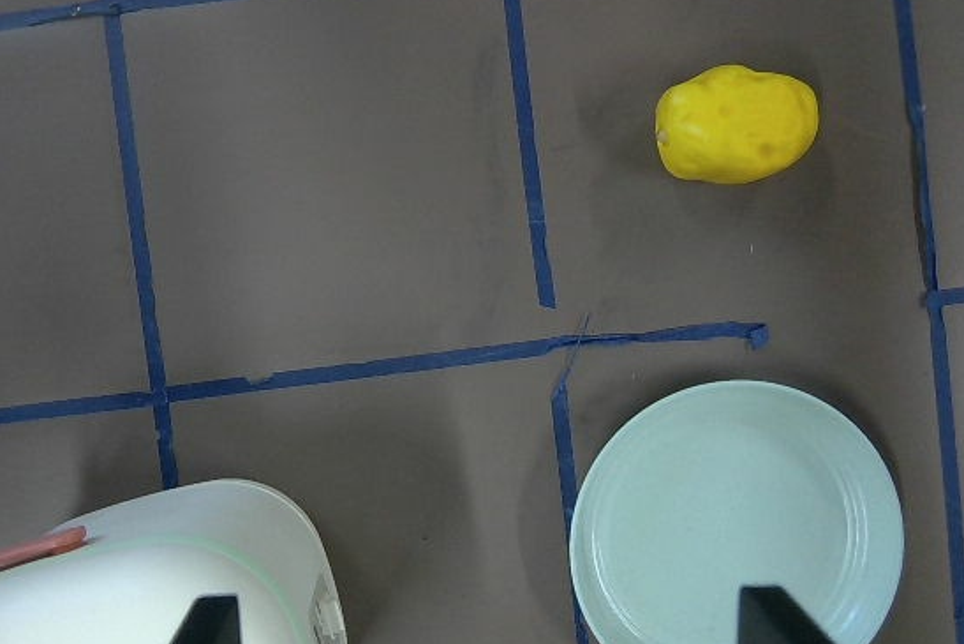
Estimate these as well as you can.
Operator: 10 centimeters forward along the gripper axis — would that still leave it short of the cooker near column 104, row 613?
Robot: Yes
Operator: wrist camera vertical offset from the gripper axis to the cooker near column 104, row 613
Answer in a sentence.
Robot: Looking through the wrist camera, the vertical separation between the gripper's forward line and the cooker near column 104, row 613 is 8.1 centimeters down.
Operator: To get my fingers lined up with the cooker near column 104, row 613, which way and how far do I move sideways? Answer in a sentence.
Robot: To line the gripper up with the cooker near column 104, row 613, it needs to move 14.0 centimeters to the left.
